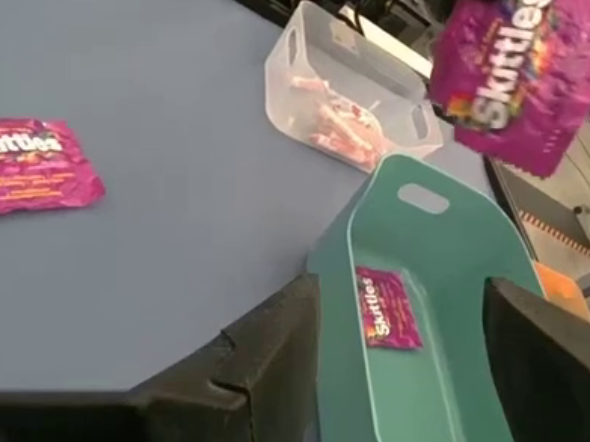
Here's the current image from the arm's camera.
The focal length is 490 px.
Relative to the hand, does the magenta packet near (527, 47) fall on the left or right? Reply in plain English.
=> Relative to my fingers, the magenta packet near (527, 47) is on my right.
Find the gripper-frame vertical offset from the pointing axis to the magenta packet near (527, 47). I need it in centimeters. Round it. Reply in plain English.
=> The up/down offset of the magenta packet near (527, 47) from the tool axis, in the tool frame, is 5 centimeters up.
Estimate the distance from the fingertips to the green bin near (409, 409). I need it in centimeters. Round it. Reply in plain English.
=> Measured from the fingertips, the green bin near (409, 409) is 33 centimeters away.
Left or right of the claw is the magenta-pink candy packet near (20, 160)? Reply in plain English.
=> Relative to the end effector, the magenta-pink candy packet near (20, 160) falls on the left.
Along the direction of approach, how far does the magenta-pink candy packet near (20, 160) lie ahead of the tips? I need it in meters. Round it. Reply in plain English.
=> To be level with the magenta-pink candy packet near (20, 160), the gripper must still advance 0.19 meters.
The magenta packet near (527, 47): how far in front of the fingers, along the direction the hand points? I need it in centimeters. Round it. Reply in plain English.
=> Counting only the direction the gripper points, the magenta packet near (527, 47) is ahead of the jaw tips by 10 centimeters.
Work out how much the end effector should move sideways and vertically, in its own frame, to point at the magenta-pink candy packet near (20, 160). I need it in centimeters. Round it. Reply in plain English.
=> To line the gripper up with the magenta-pink candy packet near (20, 160) in its own frame, it should move 22 centimeters left and 2 centimeters down.
